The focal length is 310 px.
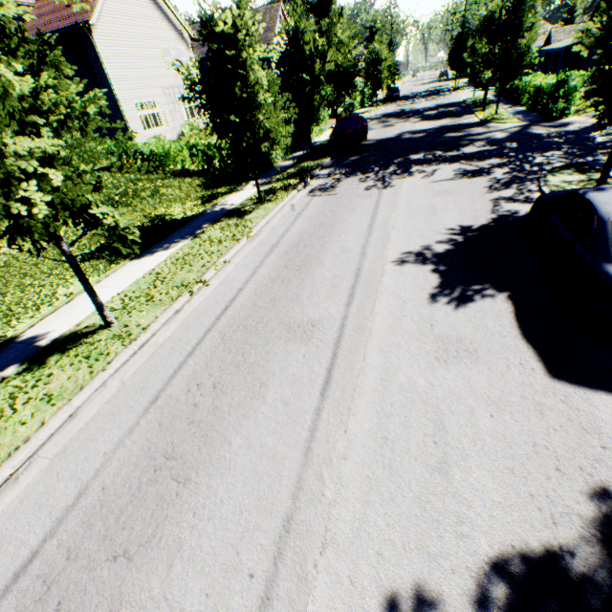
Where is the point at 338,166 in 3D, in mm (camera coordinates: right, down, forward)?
(1719, -7467, 16422)

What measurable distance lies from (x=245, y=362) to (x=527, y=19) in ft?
88.3

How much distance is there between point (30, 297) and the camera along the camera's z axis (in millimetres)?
8305

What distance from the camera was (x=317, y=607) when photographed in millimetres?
2770

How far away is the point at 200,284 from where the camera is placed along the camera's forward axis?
7.77m

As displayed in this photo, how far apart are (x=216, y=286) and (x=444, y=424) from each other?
5.91 m

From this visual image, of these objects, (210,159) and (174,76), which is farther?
(174,76)

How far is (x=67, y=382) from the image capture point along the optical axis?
5449mm

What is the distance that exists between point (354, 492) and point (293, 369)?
210cm

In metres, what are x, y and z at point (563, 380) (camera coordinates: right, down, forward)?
(3.63, 1.04, 4.30)

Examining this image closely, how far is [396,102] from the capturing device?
42.2 m

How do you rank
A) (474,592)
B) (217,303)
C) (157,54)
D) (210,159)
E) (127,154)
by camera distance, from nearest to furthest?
(474,592)
(217,303)
(210,159)
(127,154)
(157,54)

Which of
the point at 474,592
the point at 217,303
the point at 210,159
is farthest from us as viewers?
the point at 210,159

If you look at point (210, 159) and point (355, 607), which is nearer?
point (355, 607)

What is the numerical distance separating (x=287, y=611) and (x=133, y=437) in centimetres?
303

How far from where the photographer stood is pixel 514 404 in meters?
4.09

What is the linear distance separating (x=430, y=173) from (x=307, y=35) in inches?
348

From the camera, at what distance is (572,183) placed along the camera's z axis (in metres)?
9.86

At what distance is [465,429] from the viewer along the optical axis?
391 cm

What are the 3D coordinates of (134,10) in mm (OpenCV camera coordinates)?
(-11911, -20471, 21234)

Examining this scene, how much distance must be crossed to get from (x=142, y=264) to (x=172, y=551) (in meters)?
7.92

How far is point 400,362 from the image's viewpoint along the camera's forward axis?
4.94 m

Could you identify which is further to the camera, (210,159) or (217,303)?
(210,159)
